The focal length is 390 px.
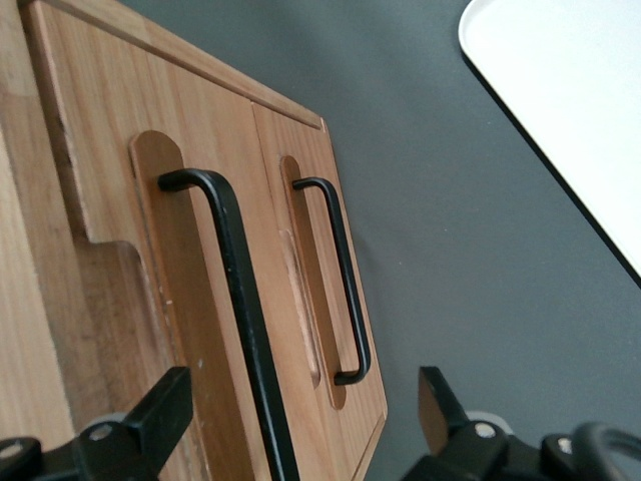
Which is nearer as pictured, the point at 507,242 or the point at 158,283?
the point at 158,283

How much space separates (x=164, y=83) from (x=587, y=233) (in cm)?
37.2

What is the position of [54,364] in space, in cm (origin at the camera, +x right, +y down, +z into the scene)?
(-8.4, 3.8, 11.8)

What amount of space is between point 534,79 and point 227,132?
0.29m

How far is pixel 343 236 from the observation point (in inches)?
12.62

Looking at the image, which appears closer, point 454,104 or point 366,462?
point 366,462

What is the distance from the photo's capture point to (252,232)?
24.2 centimetres

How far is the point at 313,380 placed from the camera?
0.29 meters

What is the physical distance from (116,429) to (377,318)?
36.3 cm

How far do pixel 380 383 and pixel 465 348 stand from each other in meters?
0.10

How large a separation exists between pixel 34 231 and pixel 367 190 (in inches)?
13.47

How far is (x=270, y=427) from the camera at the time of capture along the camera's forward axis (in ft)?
0.53

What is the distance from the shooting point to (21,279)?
11.6 cm

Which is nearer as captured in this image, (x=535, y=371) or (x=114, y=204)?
(x=114, y=204)

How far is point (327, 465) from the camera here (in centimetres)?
28.1

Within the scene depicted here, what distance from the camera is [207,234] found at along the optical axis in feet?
0.63

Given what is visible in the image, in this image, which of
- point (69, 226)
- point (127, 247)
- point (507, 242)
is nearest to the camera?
point (69, 226)

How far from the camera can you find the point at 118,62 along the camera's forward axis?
0.16 meters

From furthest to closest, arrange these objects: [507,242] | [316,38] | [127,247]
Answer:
1. [316,38]
2. [507,242]
3. [127,247]

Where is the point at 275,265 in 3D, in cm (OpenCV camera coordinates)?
(-3.3, 1.6, 26.3)

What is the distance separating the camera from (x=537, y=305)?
0.38m

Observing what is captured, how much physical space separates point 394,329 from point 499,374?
117mm

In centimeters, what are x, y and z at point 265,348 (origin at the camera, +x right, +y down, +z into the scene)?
(-2.6, 4.7, 16.8)
